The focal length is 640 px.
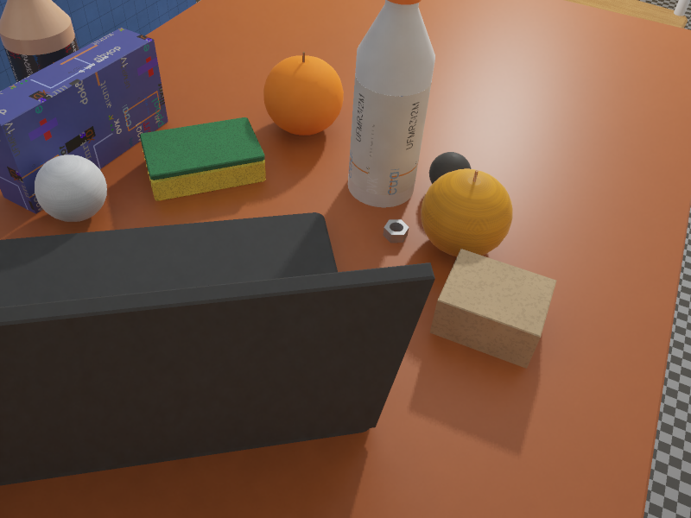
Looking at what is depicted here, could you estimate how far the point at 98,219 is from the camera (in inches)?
22.29

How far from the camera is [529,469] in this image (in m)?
0.421

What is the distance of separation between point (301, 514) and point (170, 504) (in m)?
0.080

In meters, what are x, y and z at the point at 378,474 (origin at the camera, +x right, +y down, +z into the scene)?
(0.022, 0.139, 0.413)

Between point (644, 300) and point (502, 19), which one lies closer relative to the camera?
point (644, 300)

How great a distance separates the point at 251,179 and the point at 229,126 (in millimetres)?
61

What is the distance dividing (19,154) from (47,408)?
296 millimetres

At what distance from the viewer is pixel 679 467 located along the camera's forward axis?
1.321 m

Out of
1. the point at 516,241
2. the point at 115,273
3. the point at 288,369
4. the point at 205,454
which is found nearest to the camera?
the point at 288,369

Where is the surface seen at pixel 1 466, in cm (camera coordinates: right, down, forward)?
(-19.7, 11.9, 36.6)

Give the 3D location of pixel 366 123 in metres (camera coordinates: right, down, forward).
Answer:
(0.018, -0.114, 0.540)

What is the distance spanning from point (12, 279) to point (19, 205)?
10.4 centimetres

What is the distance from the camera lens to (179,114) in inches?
27.03

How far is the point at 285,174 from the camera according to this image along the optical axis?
2.046 ft

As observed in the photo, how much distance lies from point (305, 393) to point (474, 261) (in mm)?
204

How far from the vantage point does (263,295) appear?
0.252 meters

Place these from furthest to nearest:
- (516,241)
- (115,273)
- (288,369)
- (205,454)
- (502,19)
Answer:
(502,19) > (516,241) > (115,273) > (205,454) > (288,369)

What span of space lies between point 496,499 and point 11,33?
0.561 metres

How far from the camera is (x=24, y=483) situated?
397 millimetres

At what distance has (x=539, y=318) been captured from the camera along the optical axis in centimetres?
46.0

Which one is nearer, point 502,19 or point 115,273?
point 115,273

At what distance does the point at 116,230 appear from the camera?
1.773 feet

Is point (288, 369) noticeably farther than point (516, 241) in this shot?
No
